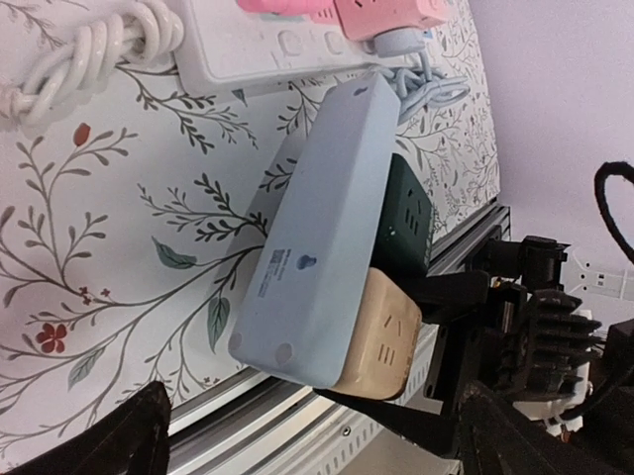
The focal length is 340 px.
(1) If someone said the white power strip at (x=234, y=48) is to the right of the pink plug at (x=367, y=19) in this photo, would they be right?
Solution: No.
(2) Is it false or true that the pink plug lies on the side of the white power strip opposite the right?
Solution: False.
